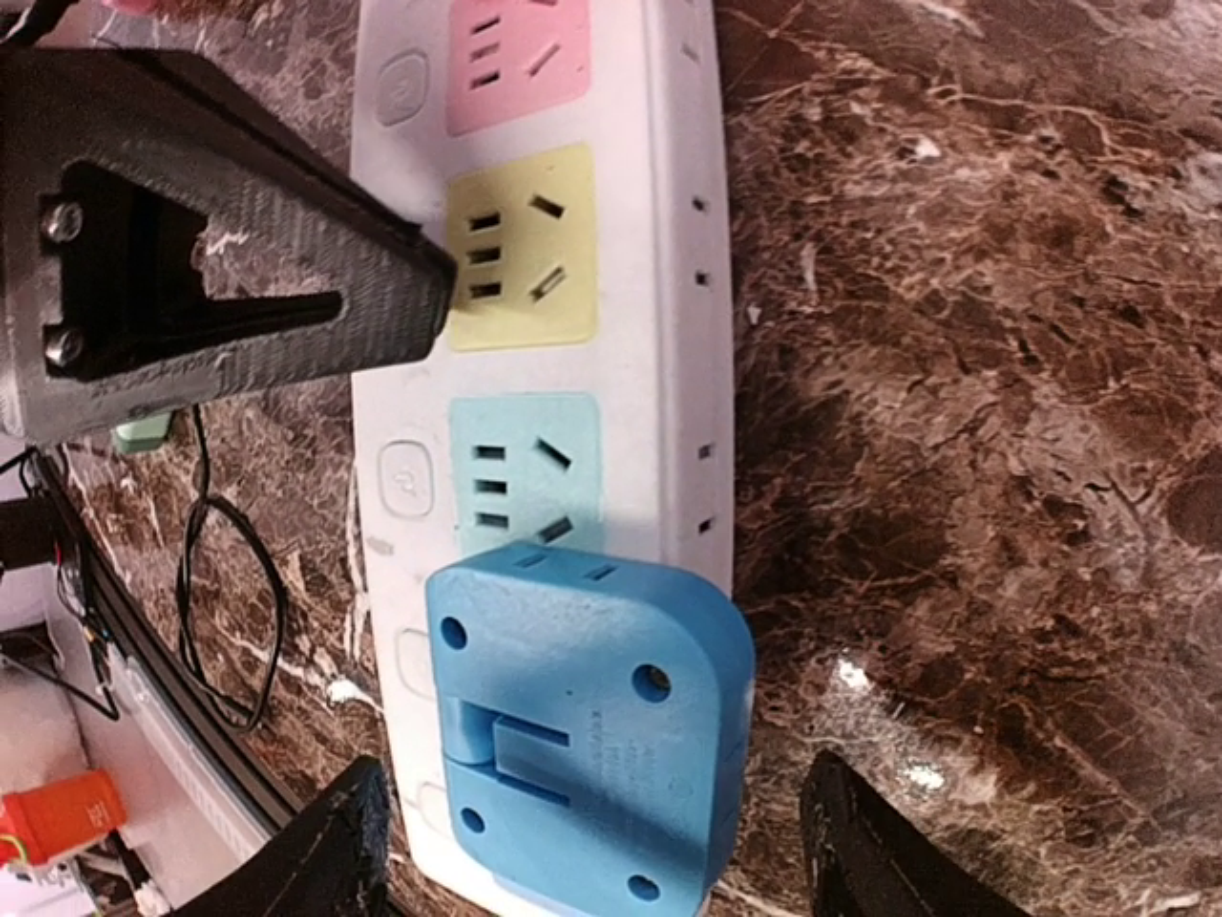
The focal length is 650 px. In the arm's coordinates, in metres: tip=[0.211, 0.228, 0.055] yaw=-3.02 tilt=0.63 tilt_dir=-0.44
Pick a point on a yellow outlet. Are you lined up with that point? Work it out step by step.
Yellow outlet: at (524, 224)
Going straight down, the gripper lands at: (595, 791)
Gap right in the image ≈ -0.023 m
Gap up in the image ≈ 0.089 m
Image right, in the arm's axes = (cos(yaw), sin(yaw)) = (cos(-3.02), sin(-3.02)) = (-0.993, -0.121)
Image up, in the arm's axes = (-sin(yaw), cos(yaw)) = (0.121, -0.993)
Move = gap right × image right + gap up × image up = -0.023 × (-0.993, -0.121) + 0.089 × (0.121, -0.993) = (0.034, -0.086) m
New position = tip + move = (0.211, 0.228) + (0.034, -0.086) = (0.245, 0.142) m
Length of the move = √(0.034² + (-0.086)²) = 0.092 m
Lined up (within 0.02 m)? 0.092 ≥ 0.02, so no
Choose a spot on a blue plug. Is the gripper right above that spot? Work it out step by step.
Blue plug: at (596, 677)
Going straight down, the gripper lands at: (595, 791)
Gap right in the image ≈ 0.001 m
Gap up in the image ≈ 0.021 m
Image right, in the arm's axes = (cos(yaw), sin(yaw)) = (cos(-3.02), sin(-3.02)) = (-0.993, -0.121)
Image up, in the arm's axes = (-sin(yaw), cos(yaw)) = (0.121, -0.993)
Move = gap right × image right + gap up × image up = 0.001 × (-0.993, -0.121) + 0.021 × (0.121, -0.993) = (0.002, -0.021) m
New position = tip + move = (0.211, 0.228) + (0.002, -0.021) = (0.213, 0.207) m
Length of the move = √(0.002² + (-0.021)²) = 0.021 m
Lined up (within 0.02 m)? 0.021 ≥ 0.02, so no
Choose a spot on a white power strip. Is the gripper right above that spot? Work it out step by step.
White power strip: at (625, 314)
Going straight down, the gripper lands at: (595, 791)
Gap right in the image ≈ -0.003 m
Gap up in the image ≈ 0.073 m
Image right, in the arm's axes = (cos(yaw), sin(yaw)) = (cos(-3.02), sin(-3.02)) = (-0.993, -0.121)
Image up, in the arm's axes = (-sin(yaw), cos(yaw)) = (0.121, -0.993)
Move = gap right × image right + gap up × image up = -0.003 × (-0.993, -0.121) + 0.073 × (0.121, -0.993) = (0.012, -0.072) m
New position = tip + move = (0.211, 0.228) + (0.012, -0.072) = (0.223, 0.156) m
Length of the move = √(0.012² + (-0.072)²) = 0.073 m
Lined up (within 0.02 m)? 0.073 ≥ 0.02, so no
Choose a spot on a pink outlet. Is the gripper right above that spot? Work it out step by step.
Pink outlet: at (520, 52)
Going straight down, the gripper lands at: (595, 791)
Gap right in the image ≈ -0.024 m
Gap up in the image ≈ 0.123 m
Image right, in the arm's axes = (cos(yaw), sin(yaw)) = (cos(-3.02), sin(-3.02)) = (-0.993, -0.121)
Image up, in the arm's axes = (-sin(yaw), cos(yaw)) = (0.121, -0.993)
Move = gap right × image right + gap up × image up = -0.024 × (-0.993, -0.121) + 0.123 × (0.121, -0.993) = (0.039, -0.119) m
New position = tip + move = (0.211, 0.228) + (0.039, -0.119) = (0.250, 0.109) m
Length of the move = √(0.039² + (-0.119)²) = 0.125 m
Lined up (within 0.02 m)? 0.125 ≥ 0.02, so no
